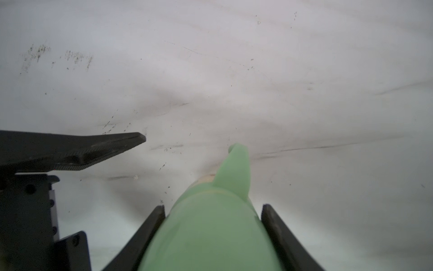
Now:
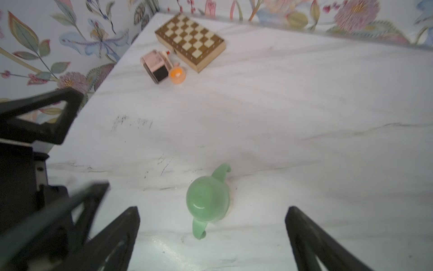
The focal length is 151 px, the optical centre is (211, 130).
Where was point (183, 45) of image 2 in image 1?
out of view
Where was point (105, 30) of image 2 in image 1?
out of view
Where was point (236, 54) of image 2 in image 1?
out of view
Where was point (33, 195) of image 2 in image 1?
moved
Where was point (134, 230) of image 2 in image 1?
on the gripper
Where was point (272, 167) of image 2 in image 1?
[314, 143]
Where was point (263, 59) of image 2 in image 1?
out of view
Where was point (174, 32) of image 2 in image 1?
out of view
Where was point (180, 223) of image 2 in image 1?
hidden
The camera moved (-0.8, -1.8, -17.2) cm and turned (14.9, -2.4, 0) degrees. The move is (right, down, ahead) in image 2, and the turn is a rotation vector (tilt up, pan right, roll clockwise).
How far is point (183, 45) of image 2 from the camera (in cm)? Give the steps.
Match in image 1: out of view, so can't triangulate
Depth by eye ≈ 48.2 cm
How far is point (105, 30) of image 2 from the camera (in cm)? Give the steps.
Match in image 1: out of view, so can't triangulate
Depth by eye ≈ 53.4 cm
